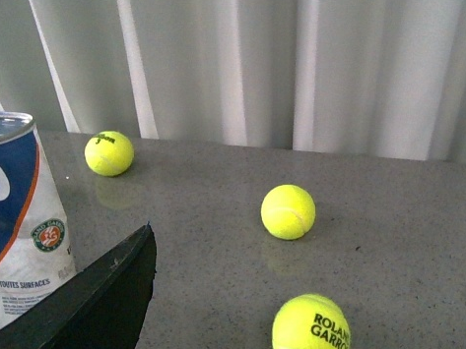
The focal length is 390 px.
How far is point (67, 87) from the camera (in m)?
0.675
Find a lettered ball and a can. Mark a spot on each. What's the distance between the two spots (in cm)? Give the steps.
Lettered ball: at (108, 151), depth ≈ 57.5 cm
Can: at (19, 254), depth ≈ 29.9 cm
Offset in the image plane ≈ 9.4 cm
Depth offset = 57.5 - 29.9 = 27.6 cm
Straight-line distance = √(offset in the image plane² + depth offset²) = √(9.4² + 27.6²) = 29.2 cm
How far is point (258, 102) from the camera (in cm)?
66.2
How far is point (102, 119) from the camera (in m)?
0.736
